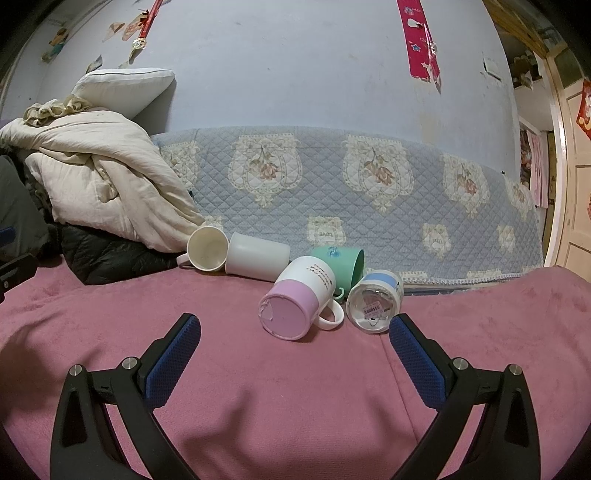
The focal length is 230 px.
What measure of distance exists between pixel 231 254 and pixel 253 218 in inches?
7.06

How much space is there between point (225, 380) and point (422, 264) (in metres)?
0.49

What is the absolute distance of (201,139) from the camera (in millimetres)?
563

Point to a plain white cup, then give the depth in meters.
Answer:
[258,259], 0.393 meters

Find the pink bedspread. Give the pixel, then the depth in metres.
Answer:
[296, 407], 0.160 metres

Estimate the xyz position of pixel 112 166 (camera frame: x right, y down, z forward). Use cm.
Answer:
(-33.8, -15.2, 29.6)

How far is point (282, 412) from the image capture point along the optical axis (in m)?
0.15

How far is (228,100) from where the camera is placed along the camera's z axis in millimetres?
599

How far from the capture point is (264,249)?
398 mm

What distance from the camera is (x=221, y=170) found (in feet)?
1.82

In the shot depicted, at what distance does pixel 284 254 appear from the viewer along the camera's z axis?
0.40 meters

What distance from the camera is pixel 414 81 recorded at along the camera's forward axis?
519 millimetres

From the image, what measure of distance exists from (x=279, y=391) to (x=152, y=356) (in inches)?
5.66

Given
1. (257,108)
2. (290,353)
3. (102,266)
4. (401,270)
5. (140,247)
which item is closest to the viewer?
(290,353)

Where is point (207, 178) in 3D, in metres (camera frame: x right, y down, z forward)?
(-0.237, -0.191, 0.562)

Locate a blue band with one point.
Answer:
(383, 278)

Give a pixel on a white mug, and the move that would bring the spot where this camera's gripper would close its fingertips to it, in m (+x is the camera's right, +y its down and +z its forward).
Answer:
(207, 249), offset (-0.164, -0.035, 0.273)

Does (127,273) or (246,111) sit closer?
(127,273)

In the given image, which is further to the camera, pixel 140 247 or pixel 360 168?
pixel 360 168

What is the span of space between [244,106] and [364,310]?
661mm

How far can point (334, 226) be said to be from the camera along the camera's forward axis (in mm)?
523

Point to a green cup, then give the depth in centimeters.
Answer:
[342, 264], 36.9 centimeters
